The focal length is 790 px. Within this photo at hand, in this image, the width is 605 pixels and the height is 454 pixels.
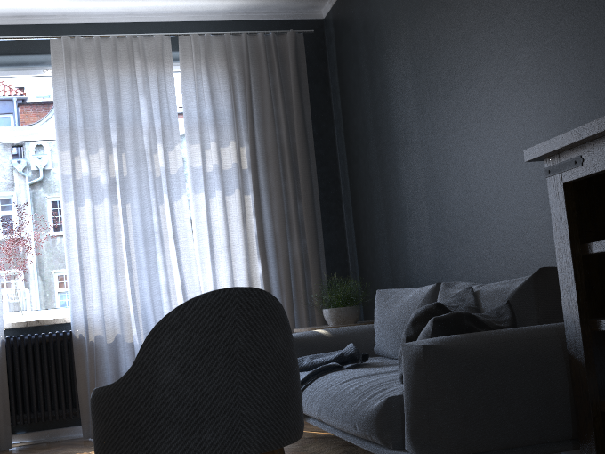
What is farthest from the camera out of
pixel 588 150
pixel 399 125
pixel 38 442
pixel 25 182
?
pixel 25 182

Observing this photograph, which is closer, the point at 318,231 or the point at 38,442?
the point at 38,442

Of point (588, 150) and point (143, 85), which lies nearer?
point (588, 150)

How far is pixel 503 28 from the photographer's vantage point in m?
3.58

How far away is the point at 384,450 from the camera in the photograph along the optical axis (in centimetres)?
270

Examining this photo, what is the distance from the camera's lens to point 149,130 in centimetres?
554

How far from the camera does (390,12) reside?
16.0 ft

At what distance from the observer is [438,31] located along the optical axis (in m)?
4.23

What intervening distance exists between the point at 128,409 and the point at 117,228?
345cm

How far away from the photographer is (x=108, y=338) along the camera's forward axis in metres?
5.29

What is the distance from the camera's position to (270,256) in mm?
5647

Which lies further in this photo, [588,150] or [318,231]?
[318,231]

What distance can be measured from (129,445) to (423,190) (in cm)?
285

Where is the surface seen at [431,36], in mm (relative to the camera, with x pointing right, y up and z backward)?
(691, 1026, -4318)

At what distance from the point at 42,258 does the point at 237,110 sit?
1.77 metres

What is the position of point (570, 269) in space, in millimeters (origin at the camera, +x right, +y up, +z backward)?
(821, -130, -2438)

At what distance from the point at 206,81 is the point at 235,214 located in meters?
0.99

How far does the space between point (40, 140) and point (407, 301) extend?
10.5 feet

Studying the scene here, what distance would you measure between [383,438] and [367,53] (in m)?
3.22

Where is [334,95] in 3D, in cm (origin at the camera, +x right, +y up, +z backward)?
(25, 100, -606)

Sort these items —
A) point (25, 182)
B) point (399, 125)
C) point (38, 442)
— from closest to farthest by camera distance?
point (399, 125)
point (38, 442)
point (25, 182)

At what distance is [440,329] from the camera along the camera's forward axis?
265 cm

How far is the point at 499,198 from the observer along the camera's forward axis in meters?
3.71
